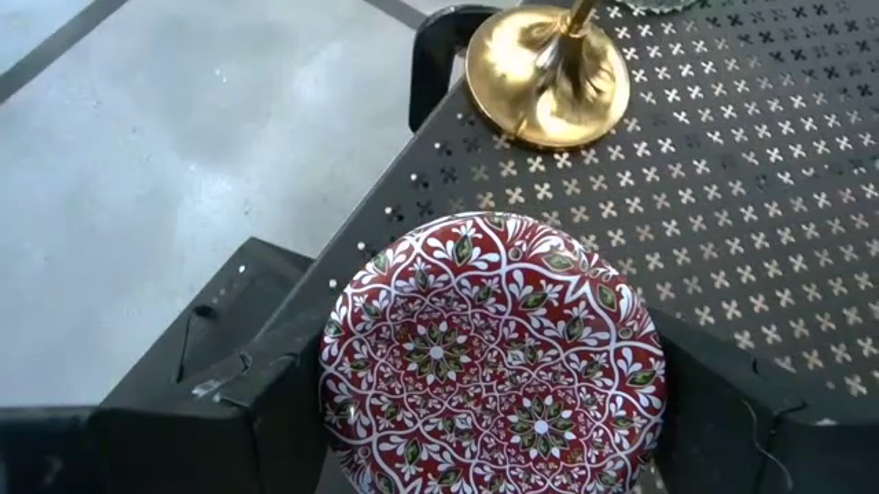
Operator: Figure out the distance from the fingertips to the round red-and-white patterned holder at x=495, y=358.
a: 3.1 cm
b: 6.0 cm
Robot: a
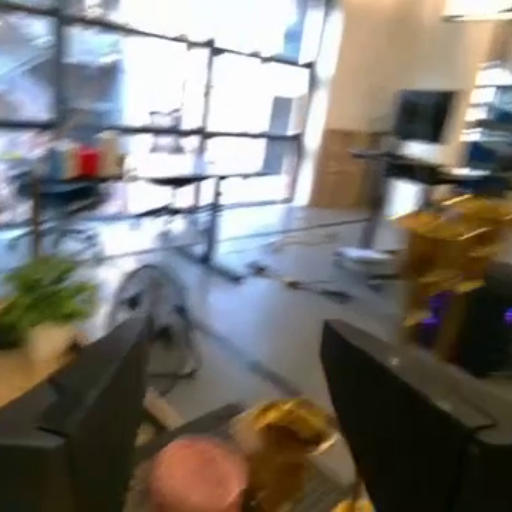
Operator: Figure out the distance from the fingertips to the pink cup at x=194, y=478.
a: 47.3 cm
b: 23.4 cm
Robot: b
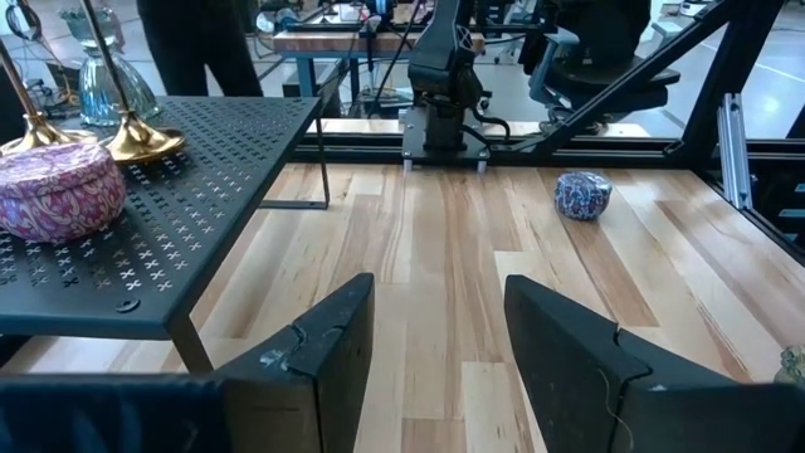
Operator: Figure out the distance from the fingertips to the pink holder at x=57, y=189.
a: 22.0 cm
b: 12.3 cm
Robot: a
